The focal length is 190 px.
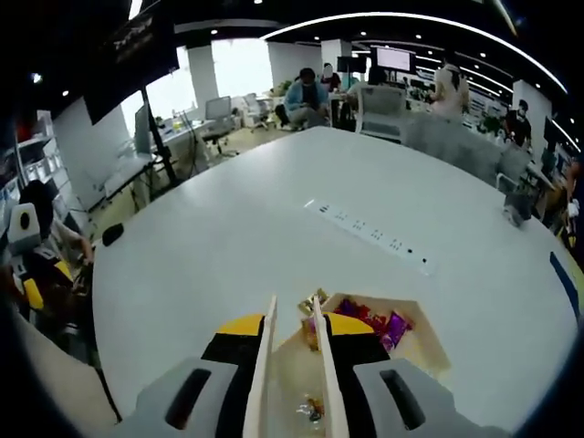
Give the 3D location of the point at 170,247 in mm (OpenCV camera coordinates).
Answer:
(-281, 50, 366)

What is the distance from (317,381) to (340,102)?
156.45 inches

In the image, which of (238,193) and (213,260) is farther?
(238,193)

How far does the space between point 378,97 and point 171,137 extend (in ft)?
6.79

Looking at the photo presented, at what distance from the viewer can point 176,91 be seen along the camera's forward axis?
111.83 inches

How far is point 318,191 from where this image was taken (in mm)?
469

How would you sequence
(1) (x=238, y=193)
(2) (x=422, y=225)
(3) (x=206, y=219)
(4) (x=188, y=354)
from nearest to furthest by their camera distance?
(4) (x=188, y=354), (2) (x=422, y=225), (3) (x=206, y=219), (1) (x=238, y=193)

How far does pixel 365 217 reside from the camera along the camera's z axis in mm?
383

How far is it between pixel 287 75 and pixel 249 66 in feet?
3.92

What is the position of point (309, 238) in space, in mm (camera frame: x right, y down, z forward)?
(26, 24, 354)

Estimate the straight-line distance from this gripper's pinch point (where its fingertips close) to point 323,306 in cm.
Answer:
10.6

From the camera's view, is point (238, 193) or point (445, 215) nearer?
point (445, 215)

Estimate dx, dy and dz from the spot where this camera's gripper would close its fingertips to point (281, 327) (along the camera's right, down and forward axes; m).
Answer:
(-0.030, 0.082, 0.108)

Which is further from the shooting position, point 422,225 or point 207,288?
point 422,225

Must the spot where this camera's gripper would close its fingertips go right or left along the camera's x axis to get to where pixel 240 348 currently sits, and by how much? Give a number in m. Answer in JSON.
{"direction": "left", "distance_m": 0.033}

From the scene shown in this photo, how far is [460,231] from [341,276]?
0.31 m

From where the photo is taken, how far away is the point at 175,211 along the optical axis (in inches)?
18.62

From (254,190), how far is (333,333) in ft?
1.52

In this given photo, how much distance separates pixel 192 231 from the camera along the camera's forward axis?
400 millimetres

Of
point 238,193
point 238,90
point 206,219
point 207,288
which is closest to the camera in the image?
point 207,288

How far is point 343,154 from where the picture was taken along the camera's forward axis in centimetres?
63.5

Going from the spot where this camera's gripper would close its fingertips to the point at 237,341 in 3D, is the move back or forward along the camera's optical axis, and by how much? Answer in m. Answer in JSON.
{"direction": "back", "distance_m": 0.059}

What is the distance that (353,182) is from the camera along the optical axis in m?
0.49

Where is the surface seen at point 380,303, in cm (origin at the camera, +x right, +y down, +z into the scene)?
(11.1, 10.1, 21.9)

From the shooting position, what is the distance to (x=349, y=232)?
1.167 feet

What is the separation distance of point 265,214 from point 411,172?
18.61 inches

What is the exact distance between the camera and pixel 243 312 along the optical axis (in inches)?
10.03
